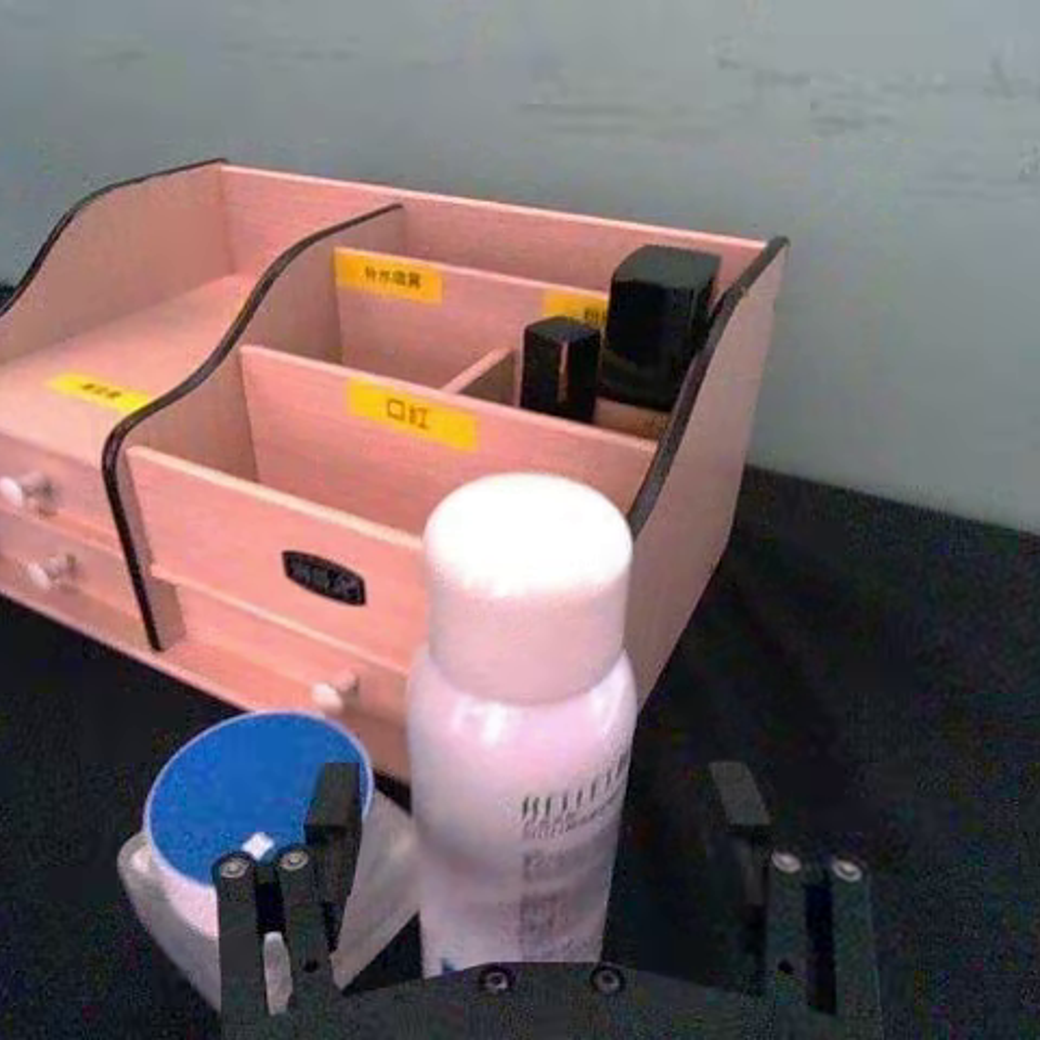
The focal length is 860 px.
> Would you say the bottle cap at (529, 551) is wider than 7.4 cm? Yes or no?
No
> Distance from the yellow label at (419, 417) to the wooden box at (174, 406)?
Roughly 8.3 cm
